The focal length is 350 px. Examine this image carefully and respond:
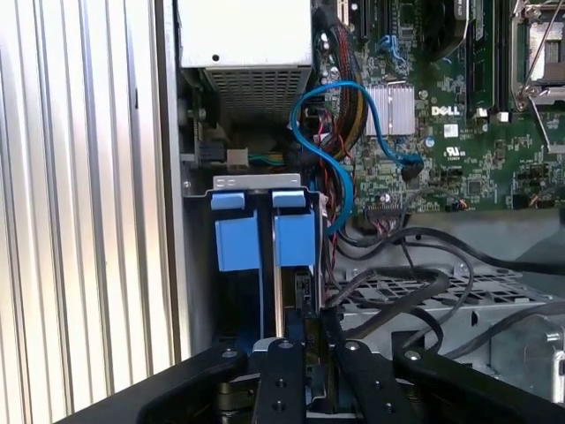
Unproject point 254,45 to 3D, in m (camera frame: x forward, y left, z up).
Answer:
(0.163, 0.013, 0.080)

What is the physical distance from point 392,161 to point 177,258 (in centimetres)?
22.6

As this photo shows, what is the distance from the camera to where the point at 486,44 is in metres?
0.293

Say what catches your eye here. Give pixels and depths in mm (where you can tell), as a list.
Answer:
- loose blue wire (347, 192)
- grey metal cage (259, 183): 176 mm

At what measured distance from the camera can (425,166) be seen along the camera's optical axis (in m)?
0.320

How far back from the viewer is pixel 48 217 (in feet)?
1.029

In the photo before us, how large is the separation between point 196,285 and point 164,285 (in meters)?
0.146

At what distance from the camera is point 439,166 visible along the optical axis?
0.321 m

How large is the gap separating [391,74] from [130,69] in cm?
23.5

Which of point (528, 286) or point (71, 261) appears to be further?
point (71, 261)

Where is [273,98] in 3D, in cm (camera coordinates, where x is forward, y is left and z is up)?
(21.9, 0.5, 7.4)

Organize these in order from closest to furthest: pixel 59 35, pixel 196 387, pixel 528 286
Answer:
1. pixel 196 387
2. pixel 528 286
3. pixel 59 35

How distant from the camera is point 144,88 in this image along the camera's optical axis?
31.6 cm

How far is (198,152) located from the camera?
0.188 metres

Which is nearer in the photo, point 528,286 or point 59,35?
point 528,286

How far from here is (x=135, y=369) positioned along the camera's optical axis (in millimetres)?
326

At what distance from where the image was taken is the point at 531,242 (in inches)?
13.52

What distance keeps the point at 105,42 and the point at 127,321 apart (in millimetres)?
255
